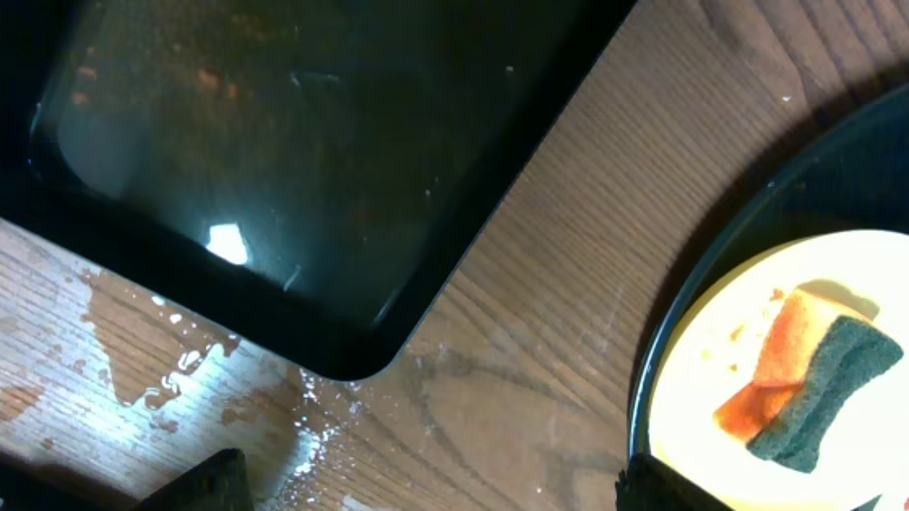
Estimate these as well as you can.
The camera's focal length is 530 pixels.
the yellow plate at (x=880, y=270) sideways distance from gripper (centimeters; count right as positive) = +23
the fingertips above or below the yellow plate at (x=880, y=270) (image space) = below
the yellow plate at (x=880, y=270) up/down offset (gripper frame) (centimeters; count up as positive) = -3
